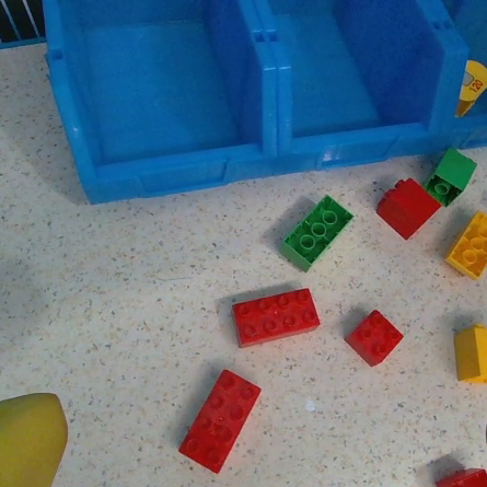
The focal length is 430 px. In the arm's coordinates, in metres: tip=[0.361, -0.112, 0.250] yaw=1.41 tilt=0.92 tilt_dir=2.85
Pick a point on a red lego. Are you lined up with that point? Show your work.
Red lego: pixel (220, 420)
Going straight down, the gripper lands at: (221, 445)
Error right in the picture ≈ -0.002 m
Error up in the picture ≈ 0.016 m
Picture right, in the arm's axes = (cos(yaw), sin(yaw)) = (cos(1.41), sin(1.41)) = (0.160, 0.987)
Picture up, in the arm's axes = (-sin(yaw), cos(yaw)) = (-0.987, 0.160)
Move = error right · picture right + error up · picture up = -0.002 · (0.160, 0.987) + 0.016 · (-0.987, 0.160) = (-0.016, 0.001) m
Target = tip + move = (0.361, -0.112) + (-0.016, 0.001) = (0.345, -0.111) m
Distance to move = √((-0.016)² + 0.001²) = 0.016 m
Lined up (within 0.02 m)? 0.016 < 0.02, so yes
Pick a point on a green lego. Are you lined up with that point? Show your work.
Green lego: pixel (308, 241)
Going straight down, the gripper lands at: (221, 445)
Error right in the picture ≈ 0.063 m
Error up in the picture ≈ 0.159 m
Picture right, in the arm's axes = (cos(yaw), sin(yaw)) = (cos(1.41), sin(1.41)) = (0.160, 0.987)
Picture up, in the arm's axes = (-sin(yaw), cos(yaw)) = (-0.987, 0.160)
Move = error right · picture right + error up · picture up = 0.063 · (0.160, 0.987) + 0.159 · (-0.987, 0.160) = (-0.147, 0.088) m
Target = tip + move = (0.361, -0.112) + (-0.147, 0.088) = (0.214, -0.024) m
Distance to move = √((-0.147)² + 0.088²) = 0.171 m
Lined up (within 0.02 m)? 0.171 ≥ 0.02, so no
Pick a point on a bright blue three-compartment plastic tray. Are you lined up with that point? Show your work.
Bright blue three-compartment plastic tray: pixel (184, 95)
Going straight down, the gripper lands at: (221, 445)
Error right in the picture ≈ -0.055 m
Error up in the picture ≈ 0.318 m
Picture right, in the arm's axes = (cos(yaw), sin(yaw)) = (cos(1.41), sin(1.41)) = (0.160, 0.987)
Picture up, in the arm's axes = (-sin(yaw), cos(yaw)) = (-0.987, 0.160)
Move = error right · picture right + error up · picture up = -0.055 · (0.160, 0.987) + 0.318 · (-0.987, 0.160) = (-0.323, -0.003) m
Target = tip + move = (0.361, -0.112) + (-0.323, -0.003) = (0.038, -0.115) m
Distance to move = √((-0.323)² + (-0.003)²) = 0.323 m
Lined up (within 0.02 m)? 0.323 ≥ 0.02, so no
